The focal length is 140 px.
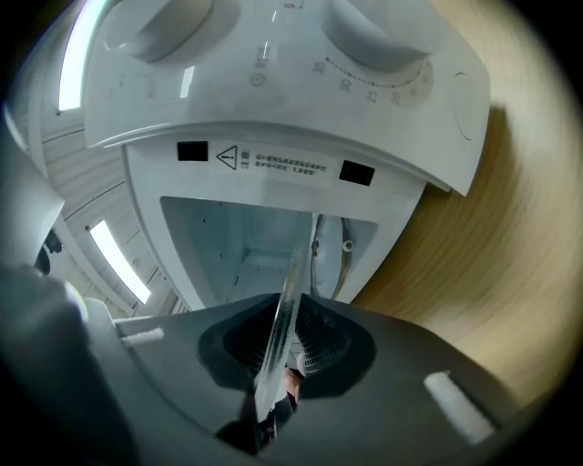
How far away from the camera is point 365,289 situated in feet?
0.486

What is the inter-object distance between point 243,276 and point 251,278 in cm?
2.5

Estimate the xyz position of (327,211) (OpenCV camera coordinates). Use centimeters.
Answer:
(2.2, -1.2, 8.2)

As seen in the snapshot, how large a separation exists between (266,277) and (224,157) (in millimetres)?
376

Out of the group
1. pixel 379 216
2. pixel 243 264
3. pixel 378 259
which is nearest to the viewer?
pixel 379 216

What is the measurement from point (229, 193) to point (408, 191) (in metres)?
0.114

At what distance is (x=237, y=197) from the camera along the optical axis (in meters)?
0.077

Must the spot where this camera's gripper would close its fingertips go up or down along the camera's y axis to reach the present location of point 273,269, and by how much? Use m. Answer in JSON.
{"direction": "down", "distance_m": 0.068}

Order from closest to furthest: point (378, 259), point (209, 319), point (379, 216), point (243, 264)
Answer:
1. point (209, 319)
2. point (379, 216)
3. point (378, 259)
4. point (243, 264)

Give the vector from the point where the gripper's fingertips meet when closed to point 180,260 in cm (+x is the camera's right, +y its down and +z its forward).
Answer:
(-9.9, -2.4, 0.3)

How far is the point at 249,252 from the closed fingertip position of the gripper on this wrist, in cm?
35.4

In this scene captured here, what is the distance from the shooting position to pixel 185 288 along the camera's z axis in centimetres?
13.4

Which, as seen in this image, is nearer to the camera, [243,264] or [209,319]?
[209,319]

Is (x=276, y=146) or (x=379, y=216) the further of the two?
(x=379, y=216)

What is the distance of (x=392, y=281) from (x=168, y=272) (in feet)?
0.769

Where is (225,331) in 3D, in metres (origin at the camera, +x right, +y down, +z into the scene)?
(-0.031, 0.047, 0.052)

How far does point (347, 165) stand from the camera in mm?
67

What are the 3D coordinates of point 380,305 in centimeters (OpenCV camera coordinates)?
(9.7, 8.2, 12.4)

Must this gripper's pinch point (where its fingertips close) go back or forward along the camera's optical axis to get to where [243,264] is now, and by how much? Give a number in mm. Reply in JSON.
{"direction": "forward", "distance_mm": 299}

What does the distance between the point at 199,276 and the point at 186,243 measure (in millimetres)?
56

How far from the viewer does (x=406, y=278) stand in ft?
0.319

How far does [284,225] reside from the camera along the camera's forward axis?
15.58 inches

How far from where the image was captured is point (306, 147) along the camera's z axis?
6.2 cm

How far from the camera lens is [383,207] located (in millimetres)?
80

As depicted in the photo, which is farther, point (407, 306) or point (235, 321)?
point (407, 306)

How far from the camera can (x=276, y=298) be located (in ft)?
0.312
